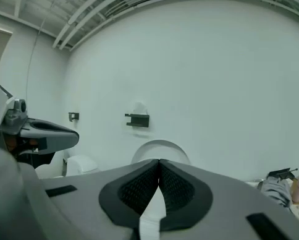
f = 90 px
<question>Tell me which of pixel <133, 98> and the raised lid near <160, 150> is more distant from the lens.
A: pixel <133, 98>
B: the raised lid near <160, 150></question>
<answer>A</answer>
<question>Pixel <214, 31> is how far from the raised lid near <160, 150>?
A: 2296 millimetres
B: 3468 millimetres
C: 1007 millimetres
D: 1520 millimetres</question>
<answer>C</answer>
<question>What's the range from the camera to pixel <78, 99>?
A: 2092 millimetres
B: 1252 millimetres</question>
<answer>B</answer>
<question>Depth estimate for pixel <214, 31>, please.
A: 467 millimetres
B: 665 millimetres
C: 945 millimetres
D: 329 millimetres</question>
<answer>A</answer>
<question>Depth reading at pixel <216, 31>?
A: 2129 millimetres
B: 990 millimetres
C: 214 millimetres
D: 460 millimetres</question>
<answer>D</answer>
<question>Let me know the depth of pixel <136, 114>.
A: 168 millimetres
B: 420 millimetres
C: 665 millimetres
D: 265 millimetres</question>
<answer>C</answer>
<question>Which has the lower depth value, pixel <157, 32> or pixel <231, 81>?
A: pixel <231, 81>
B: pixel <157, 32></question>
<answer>A</answer>
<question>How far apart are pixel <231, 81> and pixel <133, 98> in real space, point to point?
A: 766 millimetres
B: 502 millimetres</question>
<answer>A</answer>
